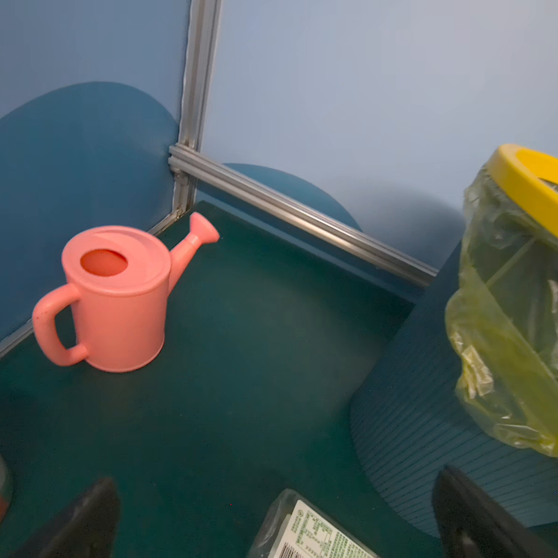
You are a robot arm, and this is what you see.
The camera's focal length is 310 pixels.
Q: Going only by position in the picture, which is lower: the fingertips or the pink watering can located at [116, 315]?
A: the fingertips
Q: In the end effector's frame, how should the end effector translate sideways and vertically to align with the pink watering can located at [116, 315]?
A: left 5.5 inches; down 1.9 inches
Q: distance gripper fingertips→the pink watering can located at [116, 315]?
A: 9.7 inches
